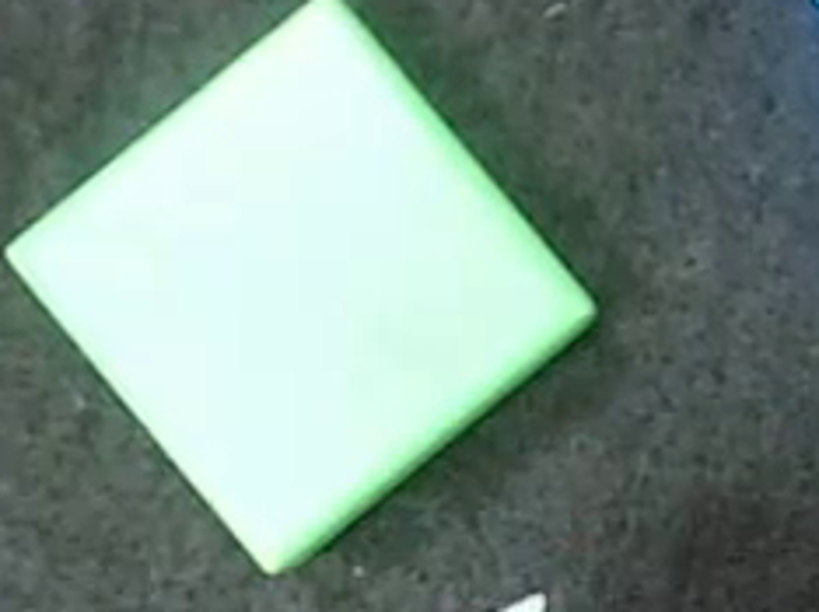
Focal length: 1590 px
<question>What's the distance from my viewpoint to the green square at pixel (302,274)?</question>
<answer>131 millimeters.</answer>
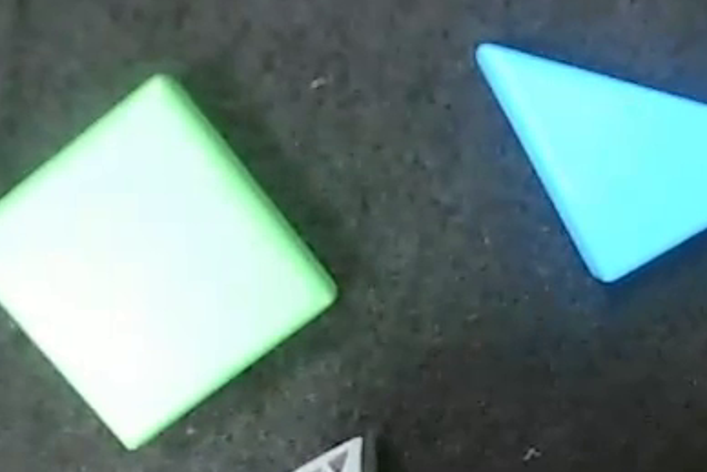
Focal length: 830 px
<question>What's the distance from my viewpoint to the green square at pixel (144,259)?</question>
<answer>106 millimeters.</answer>
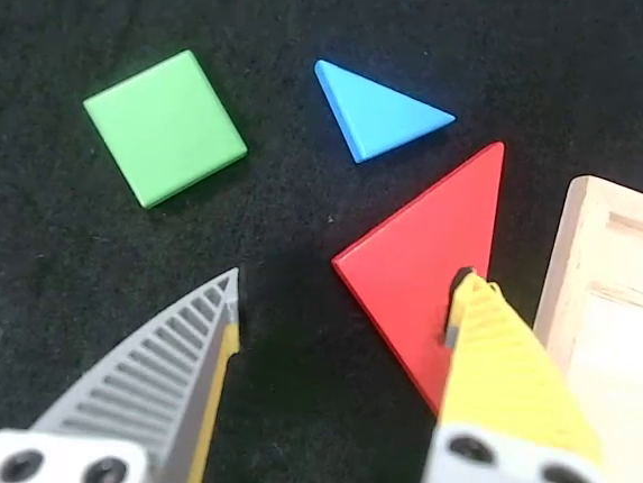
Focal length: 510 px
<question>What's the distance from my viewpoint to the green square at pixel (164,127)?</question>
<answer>148 millimeters.</answer>
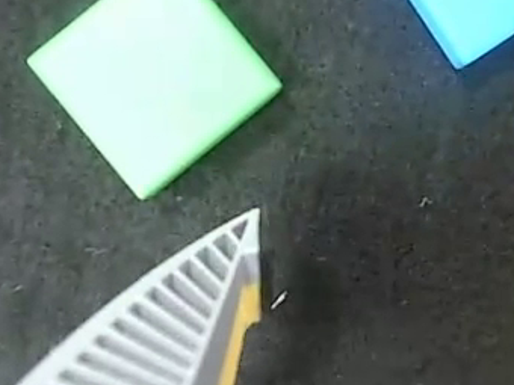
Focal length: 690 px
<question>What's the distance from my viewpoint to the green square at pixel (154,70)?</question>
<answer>132 millimeters.</answer>
